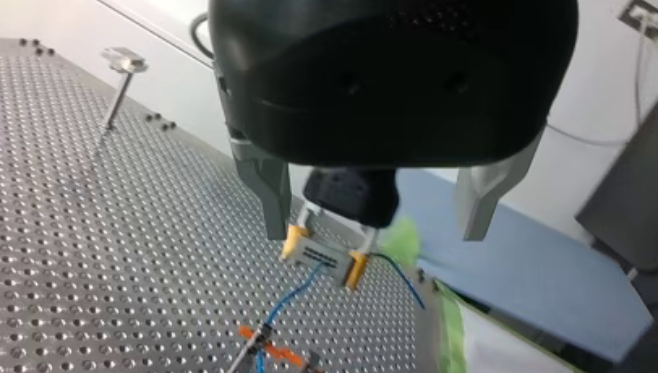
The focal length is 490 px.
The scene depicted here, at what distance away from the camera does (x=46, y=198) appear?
0.49m

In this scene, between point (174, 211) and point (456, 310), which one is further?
point (456, 310)

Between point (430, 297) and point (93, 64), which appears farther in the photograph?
point (93, 64)

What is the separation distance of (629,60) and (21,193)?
144.2 centimetres

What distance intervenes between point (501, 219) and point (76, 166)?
969 millimetres

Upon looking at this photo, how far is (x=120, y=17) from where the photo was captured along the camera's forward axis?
1298mm

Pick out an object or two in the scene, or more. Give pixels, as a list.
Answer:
- thin post (240, 367)
- orange clip (273, 351)

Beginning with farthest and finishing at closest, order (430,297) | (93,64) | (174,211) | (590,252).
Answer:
(93,64) > (590,252) > (430,297) > (174,211)

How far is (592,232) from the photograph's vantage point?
1.36 meters

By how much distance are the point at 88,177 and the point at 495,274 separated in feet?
2.44

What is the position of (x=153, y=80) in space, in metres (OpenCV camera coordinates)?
(-0.463, -0.279, 1.323)

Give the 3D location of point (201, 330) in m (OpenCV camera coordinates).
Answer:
(-0.114, 0.128, 0.440)

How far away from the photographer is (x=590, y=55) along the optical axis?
1346 mm

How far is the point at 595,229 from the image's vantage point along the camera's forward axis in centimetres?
135.2

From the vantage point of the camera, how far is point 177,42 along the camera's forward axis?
1304 millimetres

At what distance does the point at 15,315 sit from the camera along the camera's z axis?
35.4 centimetres

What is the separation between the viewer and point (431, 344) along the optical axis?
2.100ft

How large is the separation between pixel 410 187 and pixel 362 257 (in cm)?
83.9
